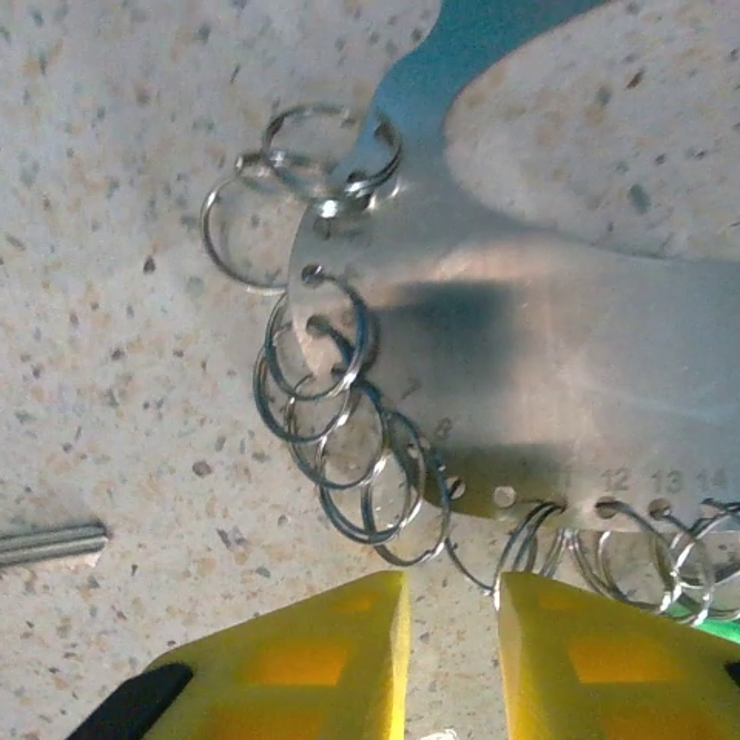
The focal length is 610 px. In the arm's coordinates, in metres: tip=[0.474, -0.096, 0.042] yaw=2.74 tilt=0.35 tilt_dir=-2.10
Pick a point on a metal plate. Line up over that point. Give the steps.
Metal plate: at (568, 369)
Spot straight below the gripper: (447, 536)
Offset right in the picture ≈ 0.024 m
Offset up in the picture ≈ 0.033 m
Picture right, in the arm's axes = (cos(yaw), sin(yaw)) = (cos(2.74), sin(2.74)) = (-0.920, 0.391)
Picture up, in the arm's axes = (-sin(yaw), cos(yaw)) = (-0.391, -0.920)
Move = offset right × picture right + offset up × picture up = 0.024 × (-0.920, 0.391) + 0.033 × (-0.391, -0.920) = (-0.035, -0.021) m
New position = tip + move = (0.474, -0.096) + (-0.035, -0.021) = (0.439, -0.117) m
Distance to move = √((-0.035)² + (-0.021)²) = 0.041 m
Lined up already (within 0.02 m)? 0.041 ≥ 0.02, so no
